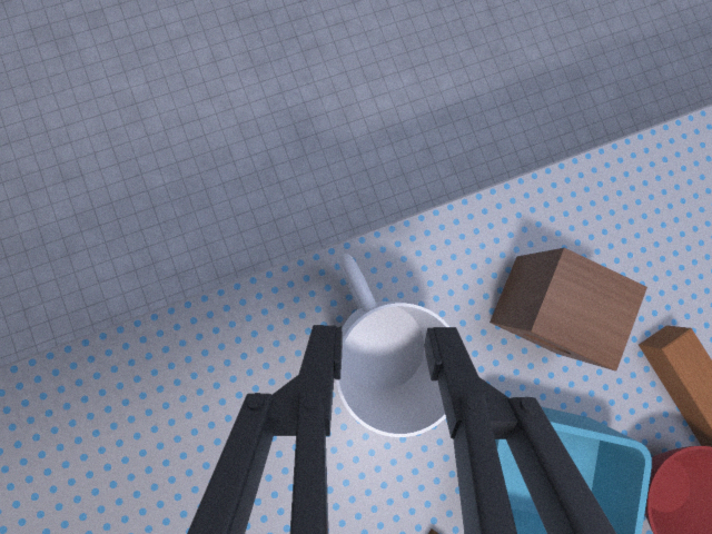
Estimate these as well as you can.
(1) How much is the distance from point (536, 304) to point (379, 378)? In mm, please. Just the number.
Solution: 131
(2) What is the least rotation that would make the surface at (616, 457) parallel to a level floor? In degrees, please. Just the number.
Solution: 90
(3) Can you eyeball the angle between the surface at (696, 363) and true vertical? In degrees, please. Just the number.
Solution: 90
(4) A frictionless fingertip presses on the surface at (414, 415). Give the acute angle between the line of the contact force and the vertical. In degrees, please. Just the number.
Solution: 90
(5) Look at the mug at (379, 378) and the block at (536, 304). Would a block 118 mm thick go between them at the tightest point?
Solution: no
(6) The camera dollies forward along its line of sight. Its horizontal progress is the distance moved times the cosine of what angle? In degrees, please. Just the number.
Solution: 85
